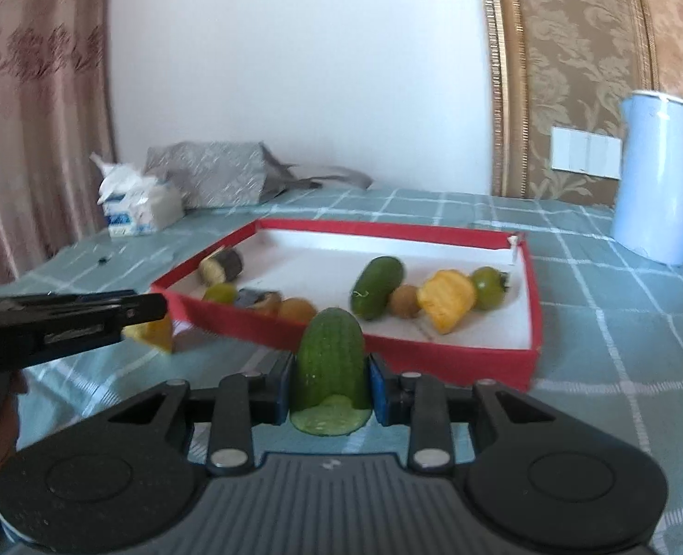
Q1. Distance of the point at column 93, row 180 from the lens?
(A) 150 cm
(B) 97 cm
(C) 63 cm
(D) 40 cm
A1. B

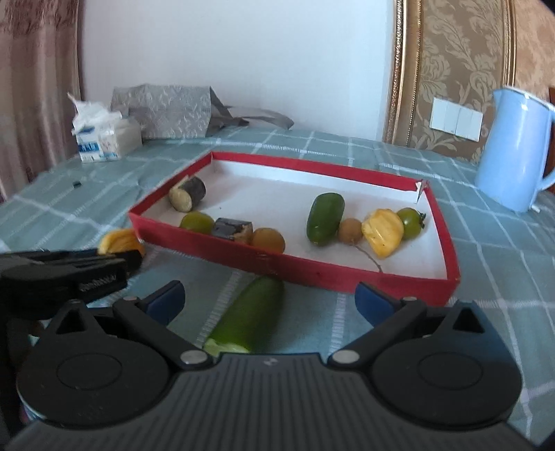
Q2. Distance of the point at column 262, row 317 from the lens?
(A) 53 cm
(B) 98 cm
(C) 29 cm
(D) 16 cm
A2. D

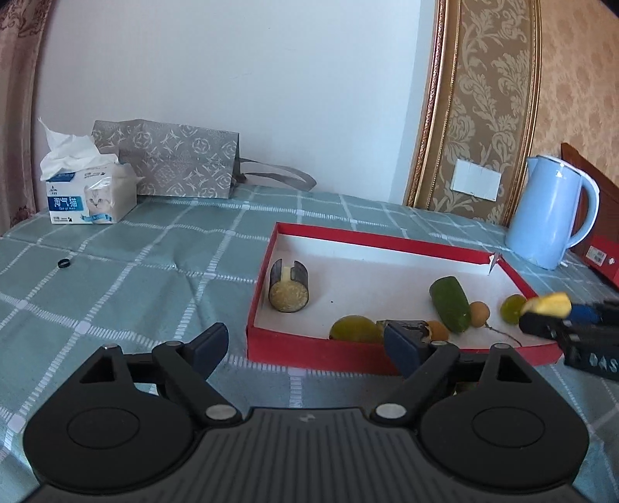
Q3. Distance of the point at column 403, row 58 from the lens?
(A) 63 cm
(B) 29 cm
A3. A

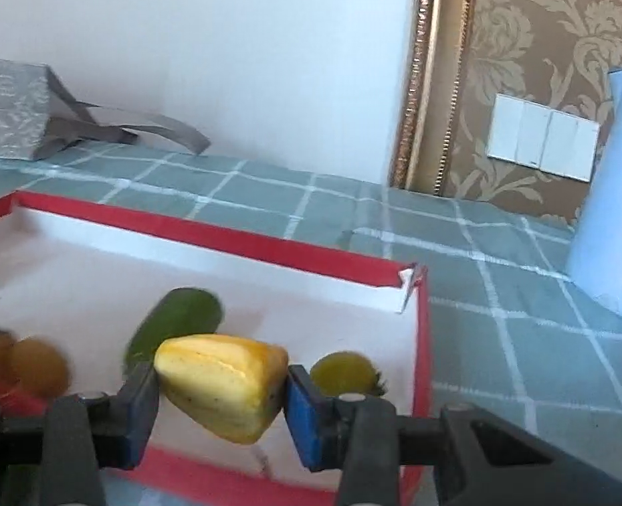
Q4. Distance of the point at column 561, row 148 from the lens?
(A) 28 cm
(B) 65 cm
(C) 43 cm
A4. B

